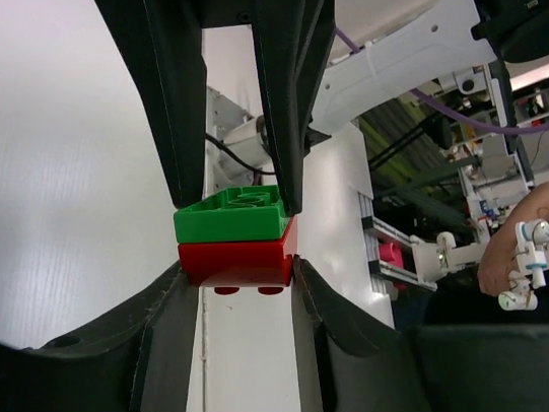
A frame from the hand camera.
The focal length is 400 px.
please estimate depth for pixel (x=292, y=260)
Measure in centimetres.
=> From the lens, pixel (x=292, y=260) is about 13.8 cm away.
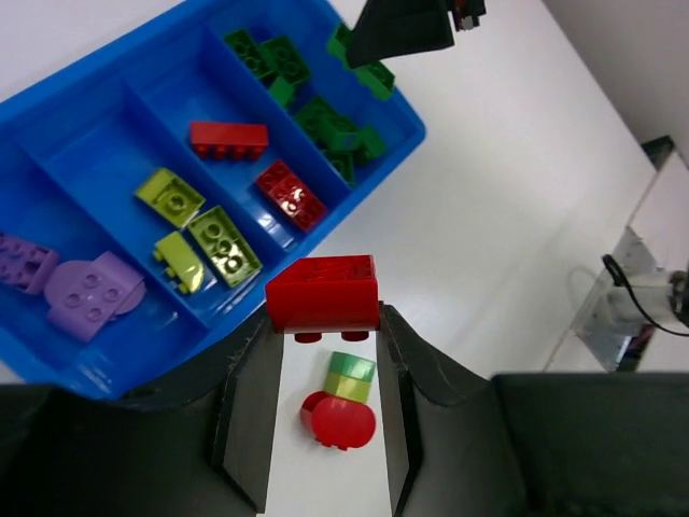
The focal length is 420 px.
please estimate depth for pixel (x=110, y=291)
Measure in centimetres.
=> From the lens, pixel (x=110, y=291) is about 28.5 cm away.
